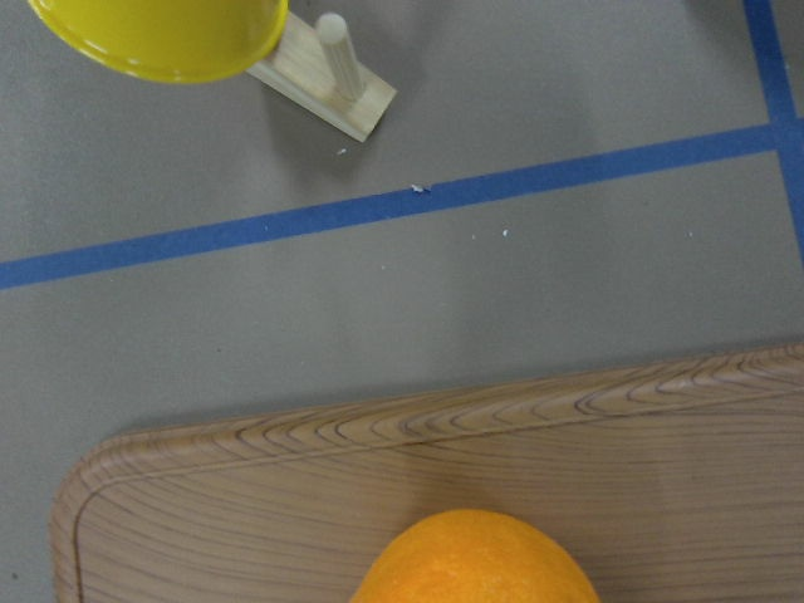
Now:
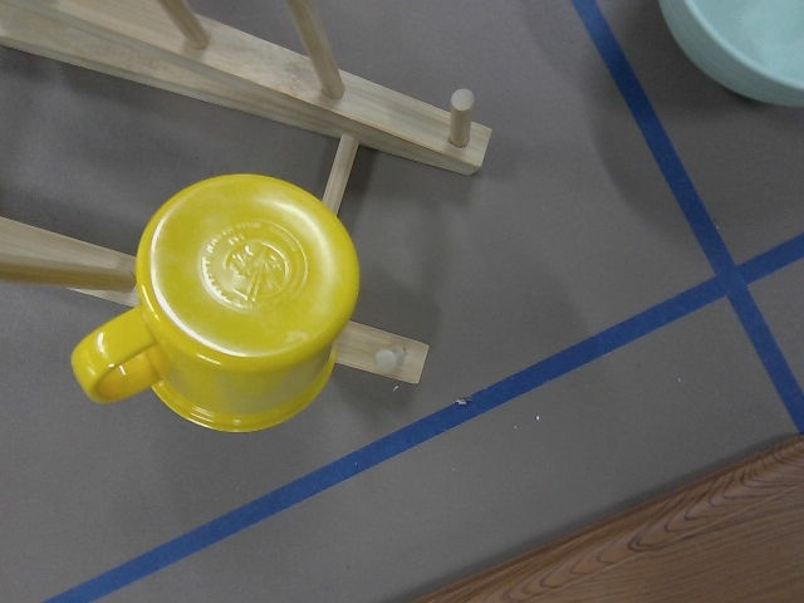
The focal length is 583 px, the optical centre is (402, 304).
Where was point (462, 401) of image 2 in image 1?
[419, 188]
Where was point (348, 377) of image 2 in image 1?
[287, 121]
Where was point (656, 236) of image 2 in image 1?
[709, 58]
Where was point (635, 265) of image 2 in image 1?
[674, 84]
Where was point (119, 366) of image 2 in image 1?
out of view
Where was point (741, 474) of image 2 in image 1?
[740, 359]
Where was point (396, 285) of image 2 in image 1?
[379, 31]
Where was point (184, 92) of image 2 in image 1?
out of view
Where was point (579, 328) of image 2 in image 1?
[587, 140]
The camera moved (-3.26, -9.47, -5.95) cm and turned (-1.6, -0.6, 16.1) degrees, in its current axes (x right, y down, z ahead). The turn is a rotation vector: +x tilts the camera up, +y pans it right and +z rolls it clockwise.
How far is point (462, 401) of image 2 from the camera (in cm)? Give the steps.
Match in image 1: (419, 188)
Lens distortion: small
With the camera's turn undone = (419, 188) rotated by (1.6, 0.6, -16.1) degrees = (390, 170)
Disparity in y = 170 − 401 = -231 px
Pixels from centre = 170 − 304 = -134 px
Depth = (focal length × move down − pixels from centre × move ahead) ÷ disparity = (583 × (-9.47) − (-134) × (-5.95)) ÷ (-231) = (-5521.01 − 797.3) ÷ (-231) = -6318.31 ÷ (-231) = 27.4 cm
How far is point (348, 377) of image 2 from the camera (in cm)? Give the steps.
Match in image 1: (287, 121)
Lens distortion: small
With the camera's turn undone = (287, 121) rotated by (1.6, 0.6, -16.1) degrees = (244, 142)
Disparity in y = 142 − 377 = -235 px
Pixels from centre = 142 − 304 = -162 px
Depth = (focal length × move down − pixels from centre × move ahead) ÷ disparity = (583 × (-9.47) − (-162) × (-5.95)) ÷ (-235) = (-5521.01 − 963.9) ÷ (-235) = -6484.91 ÷ (-235) = 27.6 cm
